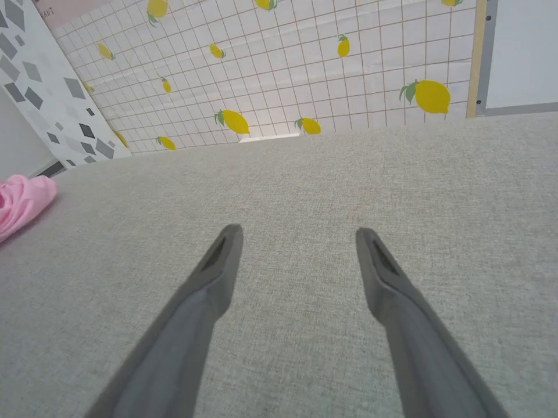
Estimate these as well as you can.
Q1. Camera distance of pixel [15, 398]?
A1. 6.6 in

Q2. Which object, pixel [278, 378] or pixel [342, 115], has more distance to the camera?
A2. pixel [342, 115]

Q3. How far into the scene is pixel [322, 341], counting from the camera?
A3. 5.5 in

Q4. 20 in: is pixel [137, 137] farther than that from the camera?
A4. yes

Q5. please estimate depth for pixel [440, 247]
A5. 6.3 in

